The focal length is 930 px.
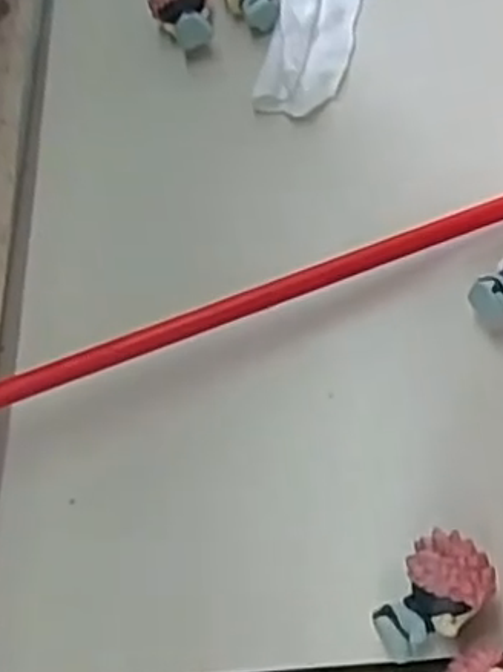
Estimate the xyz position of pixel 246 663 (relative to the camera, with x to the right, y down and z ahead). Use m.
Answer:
(-0.001, 0.075, 0.223)

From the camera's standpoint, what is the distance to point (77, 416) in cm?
26.1

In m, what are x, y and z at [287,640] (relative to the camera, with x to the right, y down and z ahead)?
(0.009, 0.070, 0.223)

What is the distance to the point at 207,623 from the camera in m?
0.228

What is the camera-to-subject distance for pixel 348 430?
0.792ft

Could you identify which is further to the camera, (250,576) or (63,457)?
(63,457)

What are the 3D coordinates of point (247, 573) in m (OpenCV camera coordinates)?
(-0.001, 0.057, 0.231)

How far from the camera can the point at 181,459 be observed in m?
0.250

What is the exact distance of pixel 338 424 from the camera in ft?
0.797

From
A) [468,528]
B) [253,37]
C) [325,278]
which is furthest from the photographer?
[253,37]

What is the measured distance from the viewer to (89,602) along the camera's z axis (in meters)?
0.237

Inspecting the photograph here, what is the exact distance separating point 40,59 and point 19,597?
17.5 centimetres

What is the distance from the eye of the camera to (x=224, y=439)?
24.9 cm

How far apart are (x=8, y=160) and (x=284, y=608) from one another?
154mm

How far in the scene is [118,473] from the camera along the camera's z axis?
25.0cm

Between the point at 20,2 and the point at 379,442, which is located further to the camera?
the point at 20,2

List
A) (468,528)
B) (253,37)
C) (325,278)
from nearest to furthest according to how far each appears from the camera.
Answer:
1. (468,528)
2. (325,278)
3. (253,37)

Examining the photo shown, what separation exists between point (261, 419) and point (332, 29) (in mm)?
135

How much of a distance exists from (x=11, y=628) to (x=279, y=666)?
0.220 feet

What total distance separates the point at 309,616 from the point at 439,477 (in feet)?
0.149

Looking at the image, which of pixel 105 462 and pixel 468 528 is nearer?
pixel 468 528

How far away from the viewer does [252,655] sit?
0.732 ft
